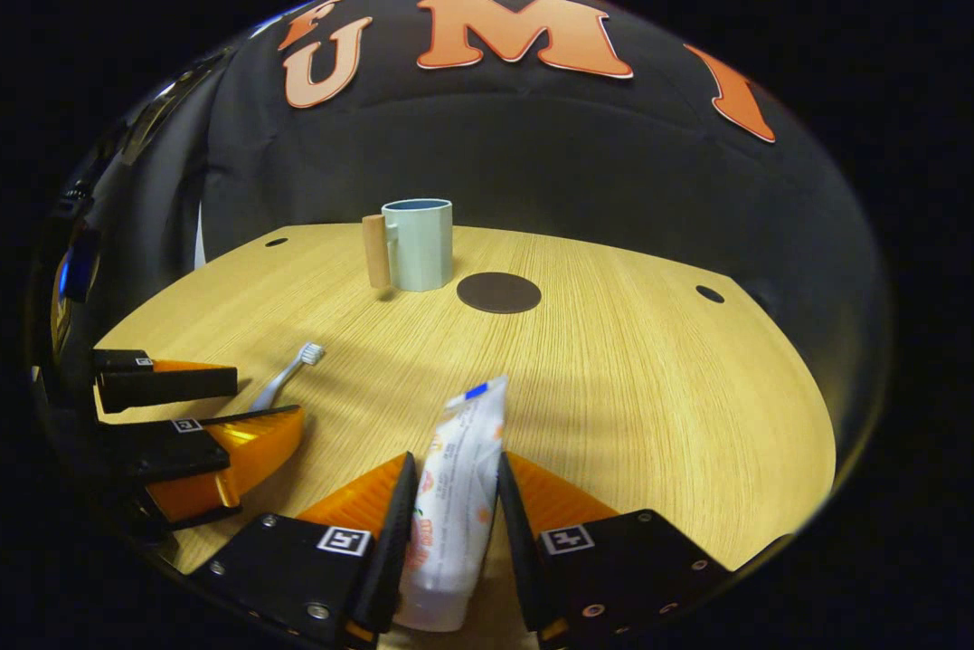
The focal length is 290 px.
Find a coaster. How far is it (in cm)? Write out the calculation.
Location: (499, 292)
Endpoints: (457, 293), (541, 293)
Size in pixels = 541 - 457 = 84 px
Physical size ~ 9.6 cm
Distance from the camera = focal length * physical size / size in pixels = 290 * 9.6 / 84 = 33.1 cm
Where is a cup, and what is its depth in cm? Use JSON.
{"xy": [417, 243], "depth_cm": 28.2}
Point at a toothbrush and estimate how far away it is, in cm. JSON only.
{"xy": [311, 355], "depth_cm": 22.6}
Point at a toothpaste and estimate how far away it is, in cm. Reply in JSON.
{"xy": [456, 507], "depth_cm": 10.5}
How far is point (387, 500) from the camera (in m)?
0.098
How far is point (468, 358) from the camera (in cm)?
23.3
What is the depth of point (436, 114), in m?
0.360
